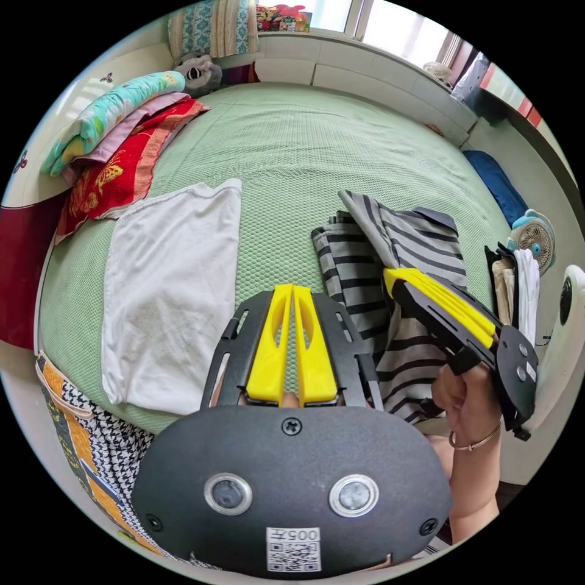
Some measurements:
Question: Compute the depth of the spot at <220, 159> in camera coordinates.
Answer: 0.291 meters

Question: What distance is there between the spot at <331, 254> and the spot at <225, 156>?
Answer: 0.339 meters

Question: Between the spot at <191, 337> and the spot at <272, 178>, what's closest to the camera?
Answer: The spot at <191, 337>

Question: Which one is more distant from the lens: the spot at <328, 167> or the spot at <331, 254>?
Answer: The spot at <328, 167>

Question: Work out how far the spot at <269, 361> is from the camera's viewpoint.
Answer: 0.074 meters

